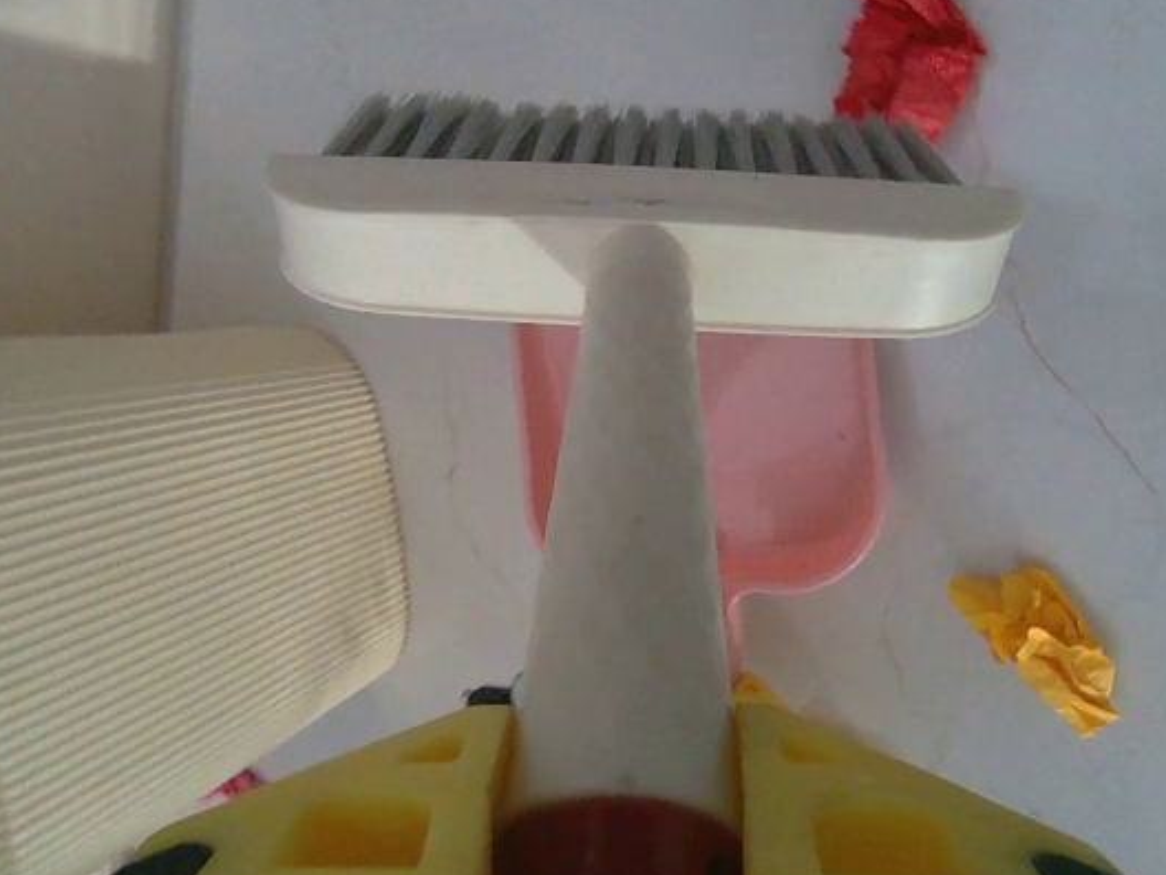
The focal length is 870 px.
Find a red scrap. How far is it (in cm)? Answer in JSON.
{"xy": [913, 47], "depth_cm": 25.9}
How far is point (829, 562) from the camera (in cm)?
30.5
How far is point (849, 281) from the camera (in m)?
0.161
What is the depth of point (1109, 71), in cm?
24.4
